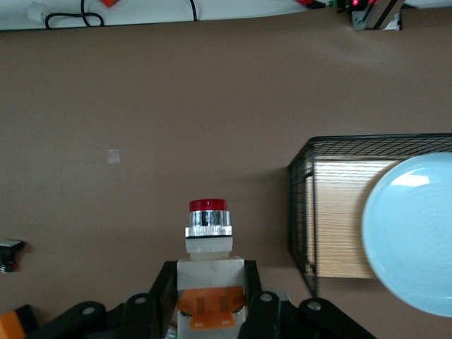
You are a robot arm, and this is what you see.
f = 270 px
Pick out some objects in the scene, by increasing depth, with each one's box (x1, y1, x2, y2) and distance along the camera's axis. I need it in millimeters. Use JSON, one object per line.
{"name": "light blue plate", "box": [362, 153, 452, 316], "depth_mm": 324}
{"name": "black wire basket", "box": [287, 133, 452, 297], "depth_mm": 344}

